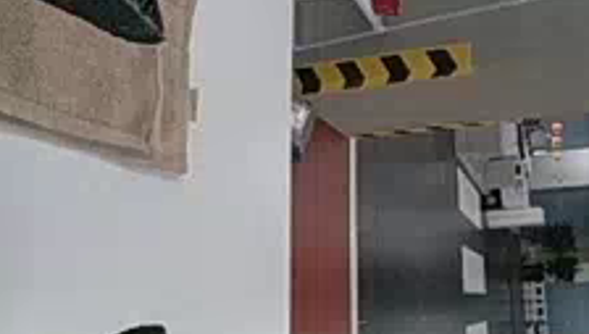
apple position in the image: Can't see any apple.
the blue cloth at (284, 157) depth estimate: Can't see any blue cloth.
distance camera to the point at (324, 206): 284.5 centimeters.
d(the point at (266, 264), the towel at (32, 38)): 28.3 centimeters.
